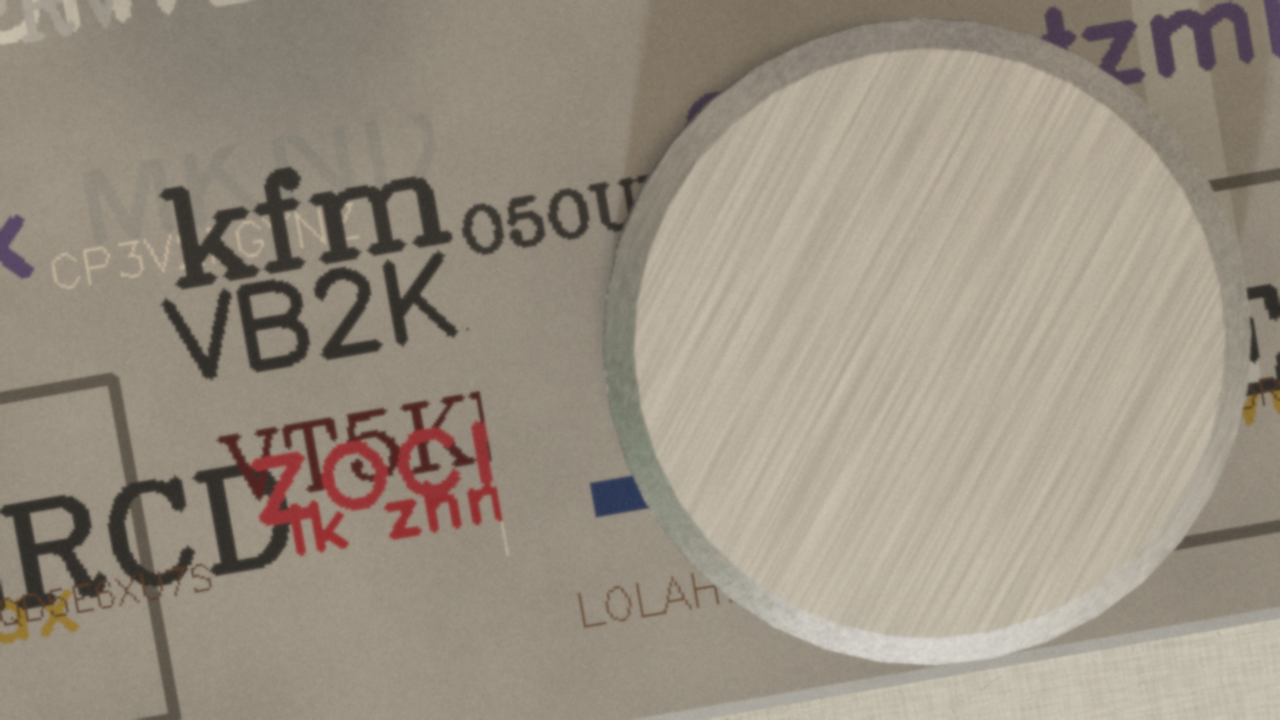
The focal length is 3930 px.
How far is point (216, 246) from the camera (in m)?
0.546
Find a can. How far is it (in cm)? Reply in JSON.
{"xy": [926, 341], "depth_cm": 51.2}
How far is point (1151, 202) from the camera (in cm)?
51.1
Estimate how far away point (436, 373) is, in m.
0.547
